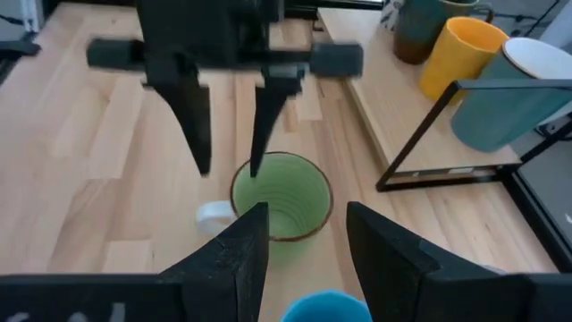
If the white handle at [215, 211] were nudged slightly leftward in the image, would it get farther sideways from the blue mug at [328, 305]?
[A] yes
[B] no
A

From the camera's view, which of right or left makes the statement 'the white handle at [215, 211] lies to the ___ of the blue mug at [328, 305]' untrue?
[A] right
[B] left
A

